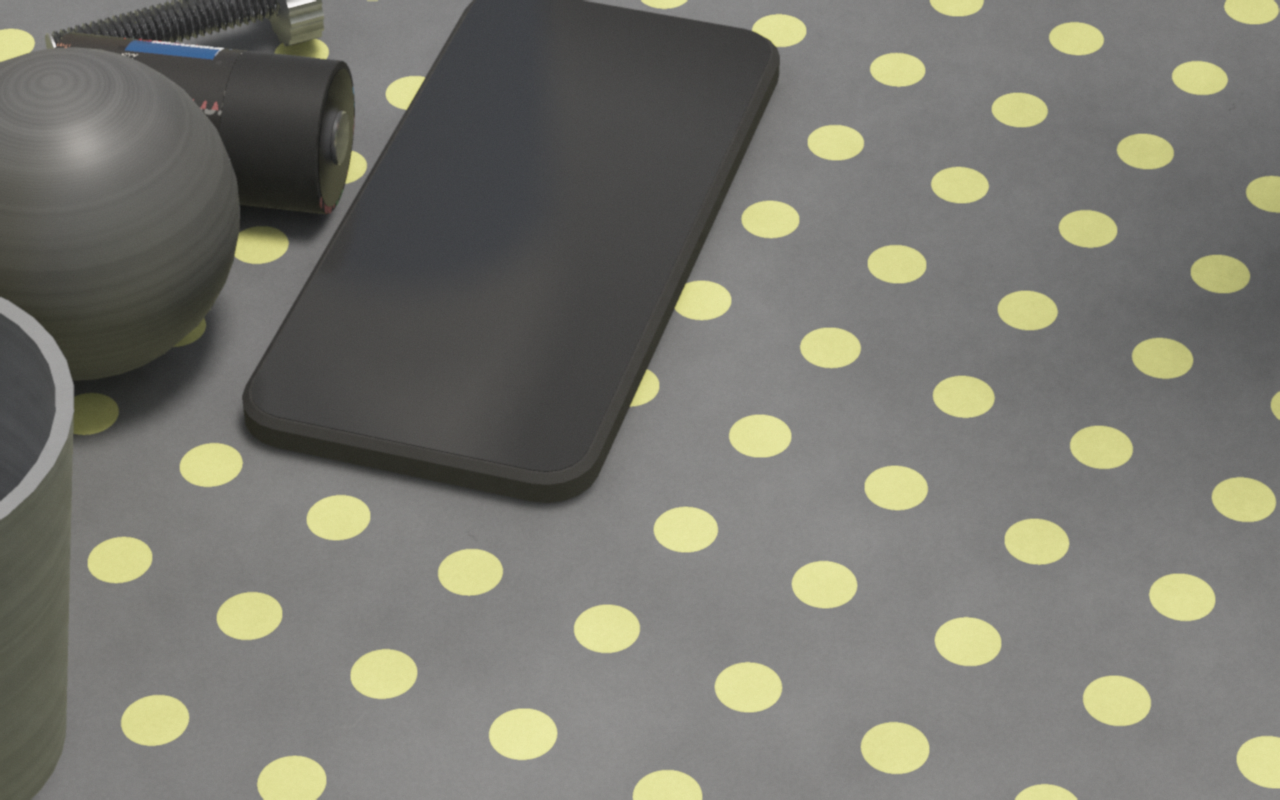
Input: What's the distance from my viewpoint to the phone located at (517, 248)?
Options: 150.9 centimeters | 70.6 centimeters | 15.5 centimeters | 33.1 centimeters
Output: 70.6 centimeters
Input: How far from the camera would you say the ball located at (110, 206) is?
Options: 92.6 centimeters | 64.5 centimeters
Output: 64.5 centimeters
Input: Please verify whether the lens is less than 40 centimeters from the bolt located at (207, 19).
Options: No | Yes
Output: No
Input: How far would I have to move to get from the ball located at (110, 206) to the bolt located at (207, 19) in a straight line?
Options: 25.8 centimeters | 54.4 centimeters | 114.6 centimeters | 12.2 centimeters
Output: 12.2 centimeters
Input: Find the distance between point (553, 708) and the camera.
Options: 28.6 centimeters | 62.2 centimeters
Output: 62.2 centimeters
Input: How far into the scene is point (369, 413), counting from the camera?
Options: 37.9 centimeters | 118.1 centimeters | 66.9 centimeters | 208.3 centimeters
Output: 66.9 centimeters
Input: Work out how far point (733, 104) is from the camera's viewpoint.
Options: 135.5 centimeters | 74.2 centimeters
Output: 74.2 centimeters
